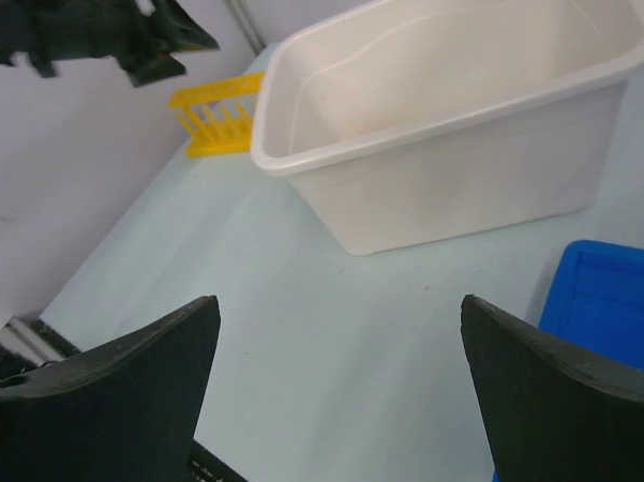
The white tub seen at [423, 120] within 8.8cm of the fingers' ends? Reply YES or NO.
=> NO
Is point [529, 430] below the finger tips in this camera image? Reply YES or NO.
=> YES
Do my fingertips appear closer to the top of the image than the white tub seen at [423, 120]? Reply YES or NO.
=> NO
